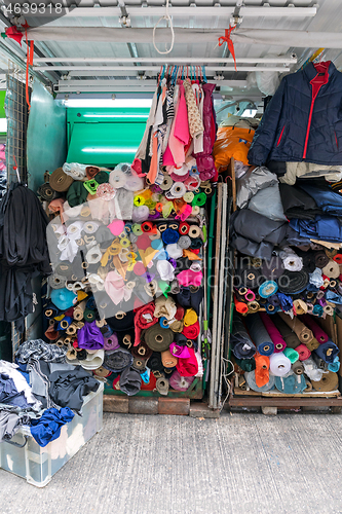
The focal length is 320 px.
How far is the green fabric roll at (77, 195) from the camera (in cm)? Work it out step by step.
Edge pixels: (76, 180), (76, 205)
Actual size ≈ 21.8 cm
Size in the image = 205 - 180 = 25 px
Distance = focal length × actual size / size in the image = 320 × 21.8 / 25 = 279.0 cm
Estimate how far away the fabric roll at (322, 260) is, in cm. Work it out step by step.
Edge pixels: (321, 250), (321, 269)
Actual size ≈ 16.8 cm
Size in the image = 269 - 250 = 19 px
Distance = focal length × actual size / size in the image = 320 × 16.8 / 19 = 282.9 cm
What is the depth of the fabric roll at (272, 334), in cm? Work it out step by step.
Edge pixels: (266, 313), (281, 351)
Actual size ≈ 39.4 cm
Size in the image = √((281 - 266)² + (351 - 313)²) = 41 px
Distance = focal length × actual size / size in the image = 320 × 39.4 / 41 = 307.5 cm
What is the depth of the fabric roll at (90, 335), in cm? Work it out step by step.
Edge pixels: (93, 321), (93, 350)
Actual size ≈ 26.5 cm
Size in the image = 350 - 321 = 29 px
Distance = focal length × actual size / size in the image = 320 × 26.5 / 29 = 292.4 cm
